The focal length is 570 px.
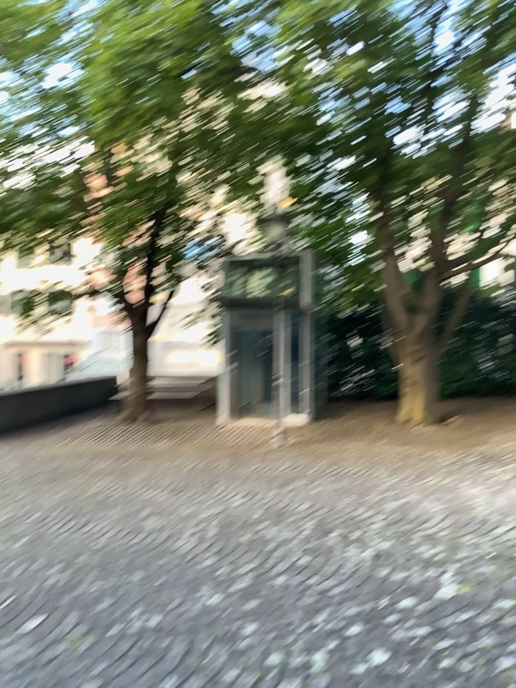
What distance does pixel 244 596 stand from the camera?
10.6ft

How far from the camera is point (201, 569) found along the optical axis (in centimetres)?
365

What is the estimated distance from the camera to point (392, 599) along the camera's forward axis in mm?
3084

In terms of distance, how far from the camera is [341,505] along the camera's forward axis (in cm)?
458

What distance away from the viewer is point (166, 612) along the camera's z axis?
3076mm

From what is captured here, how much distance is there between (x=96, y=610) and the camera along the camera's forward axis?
10.4ft

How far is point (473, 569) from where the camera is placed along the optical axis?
10.9ft

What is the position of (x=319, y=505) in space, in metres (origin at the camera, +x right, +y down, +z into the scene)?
(0.51, 1.37, 4.62)

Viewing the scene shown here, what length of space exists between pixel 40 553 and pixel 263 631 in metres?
2.07

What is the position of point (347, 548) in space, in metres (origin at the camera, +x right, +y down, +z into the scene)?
(0.60, 1.42, 3.82)

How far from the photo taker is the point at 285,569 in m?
3.58

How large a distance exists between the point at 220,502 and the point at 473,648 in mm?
2680

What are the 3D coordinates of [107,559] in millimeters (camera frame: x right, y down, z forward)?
(-1025, 1526, 3912)

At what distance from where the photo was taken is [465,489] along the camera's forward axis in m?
4.65
